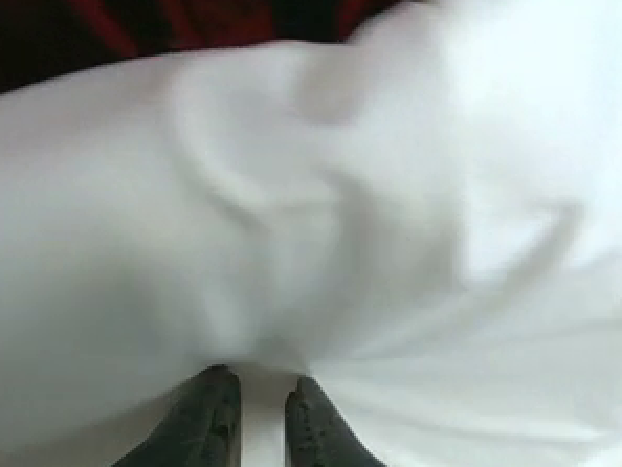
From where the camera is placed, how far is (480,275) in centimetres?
13.8

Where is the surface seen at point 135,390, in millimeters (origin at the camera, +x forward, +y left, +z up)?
(135, 27, -24)

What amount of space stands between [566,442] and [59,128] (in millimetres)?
104

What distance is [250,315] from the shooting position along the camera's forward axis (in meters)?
0.134

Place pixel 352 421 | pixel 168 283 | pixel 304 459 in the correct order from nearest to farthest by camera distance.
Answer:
pixel 304 459
pixel 168 283
pixel 352 421

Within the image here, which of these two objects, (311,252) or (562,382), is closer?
(311,252)

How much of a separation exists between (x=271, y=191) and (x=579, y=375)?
69 mm

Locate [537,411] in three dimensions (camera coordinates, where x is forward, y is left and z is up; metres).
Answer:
(0.159, -0.040, -0.031)

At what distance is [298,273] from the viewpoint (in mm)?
132

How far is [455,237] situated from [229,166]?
0.114 feet

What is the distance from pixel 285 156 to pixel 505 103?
0.034 metres

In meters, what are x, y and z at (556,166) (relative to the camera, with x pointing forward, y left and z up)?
(0.142, -0.038, 0.010)

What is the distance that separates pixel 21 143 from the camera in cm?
12.1

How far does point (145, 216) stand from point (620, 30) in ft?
0.273

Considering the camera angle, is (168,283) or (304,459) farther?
(168,283)

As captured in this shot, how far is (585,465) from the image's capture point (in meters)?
0.168

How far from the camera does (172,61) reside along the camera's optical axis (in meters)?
0.129

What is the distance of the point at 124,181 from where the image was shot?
0.121 meters

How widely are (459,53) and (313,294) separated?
0.133 feet

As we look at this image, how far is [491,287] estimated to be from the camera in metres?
0.142

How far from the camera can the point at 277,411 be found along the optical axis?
0.471 ft

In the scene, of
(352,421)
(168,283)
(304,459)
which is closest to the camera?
(304,459)
